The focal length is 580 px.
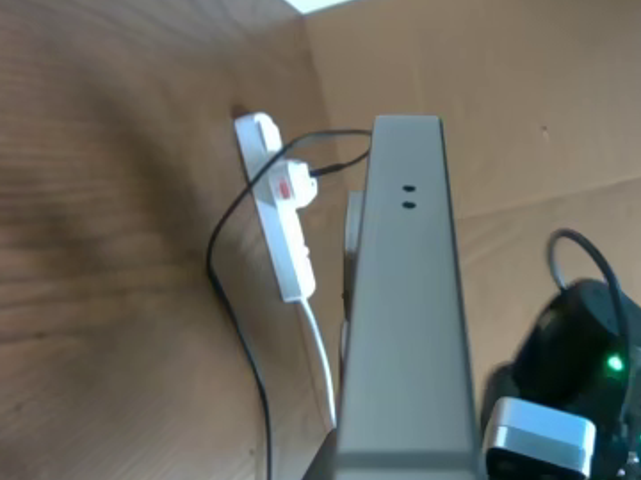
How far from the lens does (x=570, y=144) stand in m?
0.915

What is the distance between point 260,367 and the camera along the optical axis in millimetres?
566

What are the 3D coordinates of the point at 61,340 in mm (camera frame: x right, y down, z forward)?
(-139, 55, 339)

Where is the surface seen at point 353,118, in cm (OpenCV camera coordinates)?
(6.0, -21.1, 101.2)

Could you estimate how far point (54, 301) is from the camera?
0.342 metres

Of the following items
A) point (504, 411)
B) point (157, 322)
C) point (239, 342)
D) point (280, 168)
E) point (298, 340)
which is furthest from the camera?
point (298, 340)

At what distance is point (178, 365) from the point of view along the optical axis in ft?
1.441

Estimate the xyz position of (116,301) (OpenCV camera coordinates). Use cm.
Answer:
(-12.7, 3.9, 39.0)

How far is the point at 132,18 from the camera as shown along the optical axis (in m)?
0.494

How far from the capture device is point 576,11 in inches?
34.68

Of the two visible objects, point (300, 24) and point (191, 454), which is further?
point (300, 24)

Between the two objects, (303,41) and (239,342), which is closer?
(239,342)

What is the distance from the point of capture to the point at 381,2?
0.968m

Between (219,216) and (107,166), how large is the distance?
153 millimetres

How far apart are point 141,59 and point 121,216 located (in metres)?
0.147

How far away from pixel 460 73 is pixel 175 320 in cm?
69.4

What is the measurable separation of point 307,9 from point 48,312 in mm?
794

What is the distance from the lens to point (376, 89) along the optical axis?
99.3 cm

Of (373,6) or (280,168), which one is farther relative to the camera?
(373,6)

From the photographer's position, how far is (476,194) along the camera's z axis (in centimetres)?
97.3

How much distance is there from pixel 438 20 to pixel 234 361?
690mm

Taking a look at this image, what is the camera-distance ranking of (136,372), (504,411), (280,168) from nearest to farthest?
(504,411), (136,372), (280,168)

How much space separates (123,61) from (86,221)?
5.83 inches
